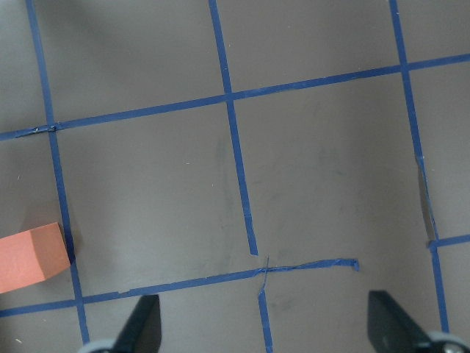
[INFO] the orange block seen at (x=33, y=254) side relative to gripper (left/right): left
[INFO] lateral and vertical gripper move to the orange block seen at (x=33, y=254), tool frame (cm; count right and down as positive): (-25.4, 5.7)
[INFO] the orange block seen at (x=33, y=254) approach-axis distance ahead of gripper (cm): 23.3
